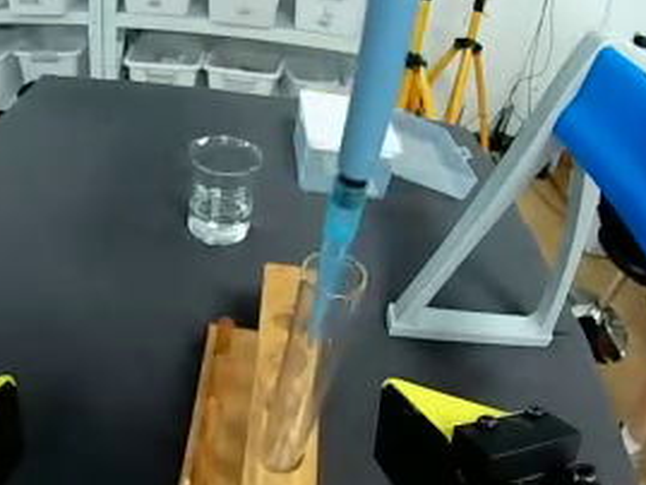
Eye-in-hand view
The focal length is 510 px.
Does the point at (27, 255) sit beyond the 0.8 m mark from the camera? no
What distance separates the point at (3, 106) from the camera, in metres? 1.80 m
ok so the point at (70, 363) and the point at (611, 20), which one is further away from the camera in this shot the point at (611, 20)
